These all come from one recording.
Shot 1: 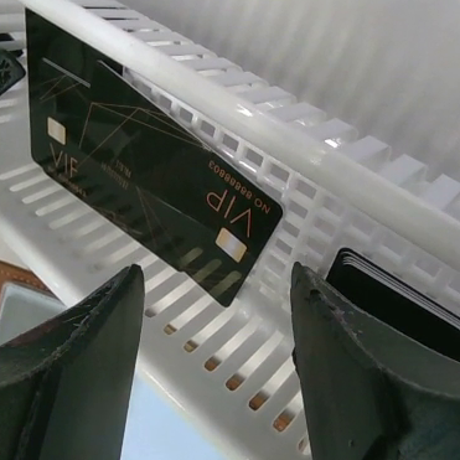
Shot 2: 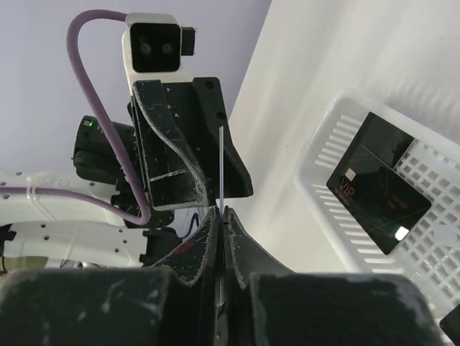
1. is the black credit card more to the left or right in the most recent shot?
right
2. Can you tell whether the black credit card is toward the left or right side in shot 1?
left
